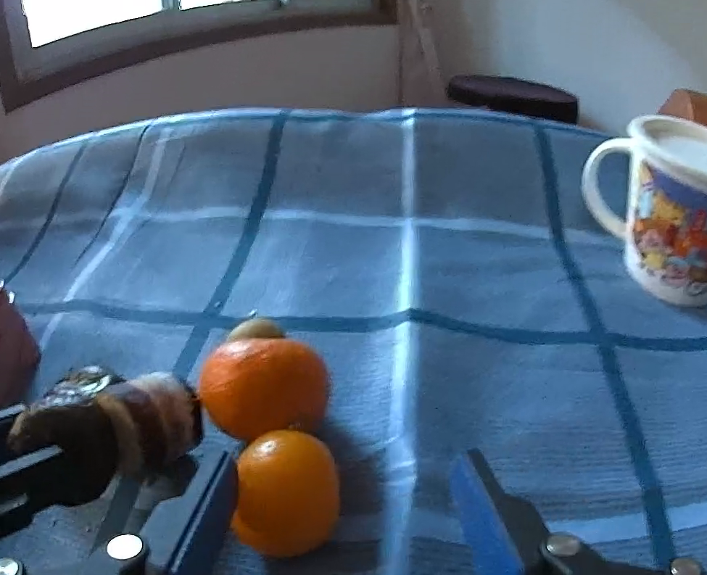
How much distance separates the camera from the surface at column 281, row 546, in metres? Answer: 0.112 metres
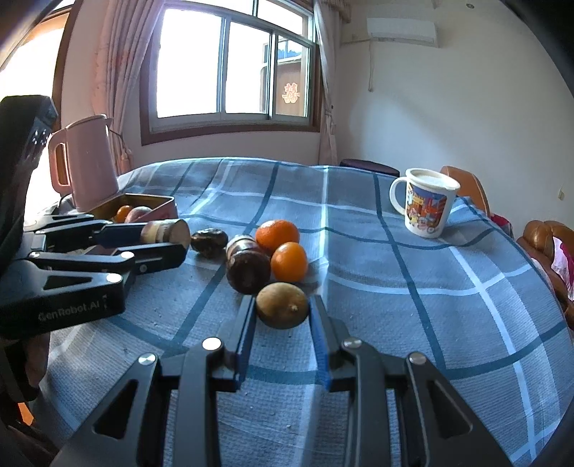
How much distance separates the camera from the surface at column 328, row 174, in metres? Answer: 0.414 metres
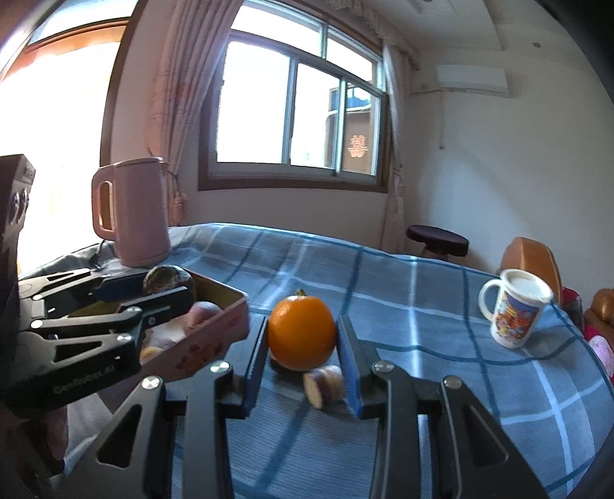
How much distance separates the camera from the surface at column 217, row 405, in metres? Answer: 0.060 metres
